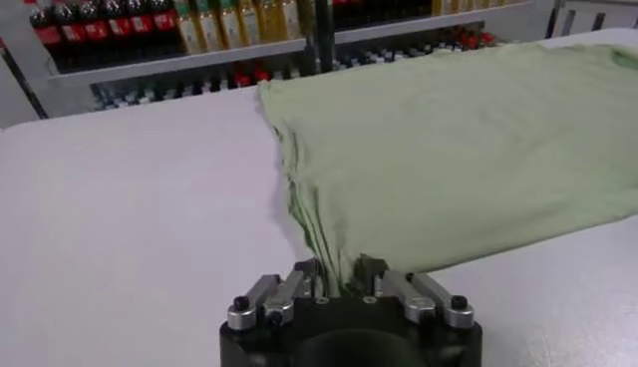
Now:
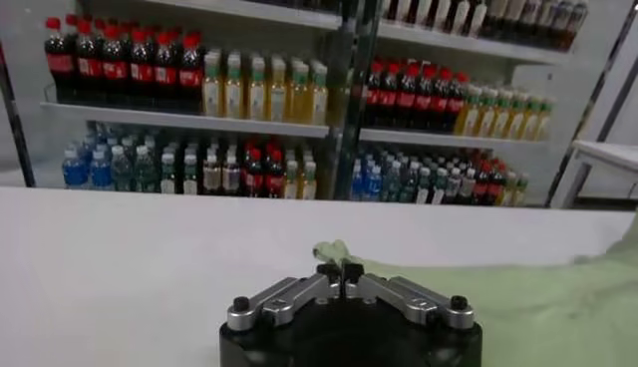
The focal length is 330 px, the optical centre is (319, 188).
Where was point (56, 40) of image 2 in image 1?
[38, 14]
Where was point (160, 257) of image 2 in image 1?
[157, 135]
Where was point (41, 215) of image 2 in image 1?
[70, 131]
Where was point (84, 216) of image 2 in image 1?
[99, 126]
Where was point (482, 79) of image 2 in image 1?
out of view
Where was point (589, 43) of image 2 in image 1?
out of view
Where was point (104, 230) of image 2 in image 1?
[115, 130]
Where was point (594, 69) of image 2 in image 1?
out of view
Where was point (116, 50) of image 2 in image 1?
[91, 10]
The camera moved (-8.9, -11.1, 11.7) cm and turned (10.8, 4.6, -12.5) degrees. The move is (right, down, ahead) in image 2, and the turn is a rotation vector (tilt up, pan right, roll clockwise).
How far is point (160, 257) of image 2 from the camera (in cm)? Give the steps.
In image 1: (157, 135)
Lens distortion: small
Corrected for the turn = (157, 135) rotated by (-10.8, -4.6, 12.5) degrees = (136, 159)
Disparity in y = 159 - 257 = -98 px
Pixels from centre = 159 - 188 = -29 px
Depth = (focal length · move down - pixels from centre · move ahead) / disparity = (330 · (-11.1) - (-29) · 11.7) / (-98) = (-3663 - (-339.3)) / (-98) = -3323.7 / (-98) = 33.9 cm
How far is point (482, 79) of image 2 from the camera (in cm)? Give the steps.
In image 1: out of view, so can't triangulate
Depth ≈ 158.3 cm
